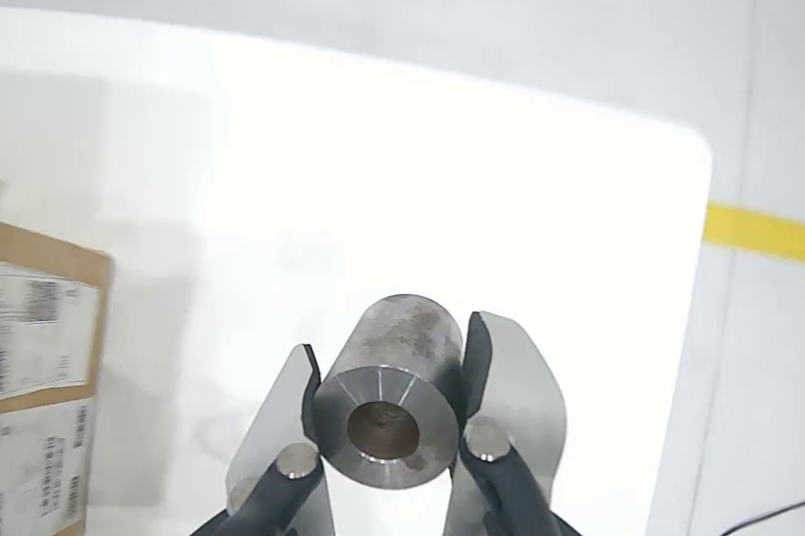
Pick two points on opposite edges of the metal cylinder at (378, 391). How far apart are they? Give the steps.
Actual span ~ 3.4 cm
Edge pixels: (318, 391), (461, 391)
Span in the image = 461 - 318 = 143 px
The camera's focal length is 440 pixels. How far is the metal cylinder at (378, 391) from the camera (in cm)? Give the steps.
Depth = focal length * actual span / span in the image = 440 * 3.4 / 143 = 10.5 cm
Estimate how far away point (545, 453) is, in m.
0.096
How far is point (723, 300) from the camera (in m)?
1.013
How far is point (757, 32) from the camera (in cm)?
106.7
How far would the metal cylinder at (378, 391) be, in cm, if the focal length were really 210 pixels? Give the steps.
Depth = focal length * actual span / span in the image = 210 * 3.4 / 143 = 5.0 cm
